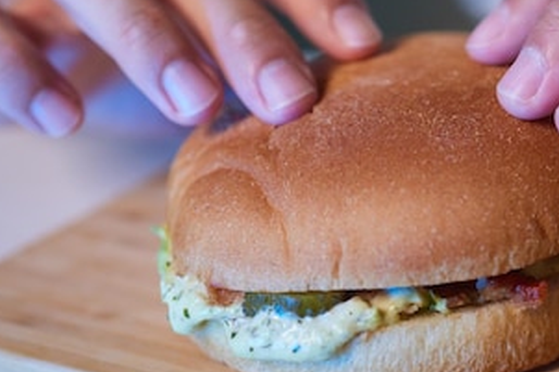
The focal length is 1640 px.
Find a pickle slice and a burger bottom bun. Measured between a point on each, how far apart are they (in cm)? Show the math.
Pickle slice: pixel (291, 302), depth ≈ 38.7 cm
Burger bottom bun: pixel (450, 343), depth ≈ 38.6 cm
Offset in the image plane ≈ 3.9 cm
Depth offset = 38.7 − 38.6 = 0.1 cm
Straight-line distance = √(offset in the image plane² + depth offset²) = √(3.9² + 0.1²) = 3.9 cm
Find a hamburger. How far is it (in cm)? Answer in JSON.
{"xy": [397, 234], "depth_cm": 37.2}
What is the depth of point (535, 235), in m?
0.381
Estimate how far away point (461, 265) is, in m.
0.375
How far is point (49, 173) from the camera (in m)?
0.567
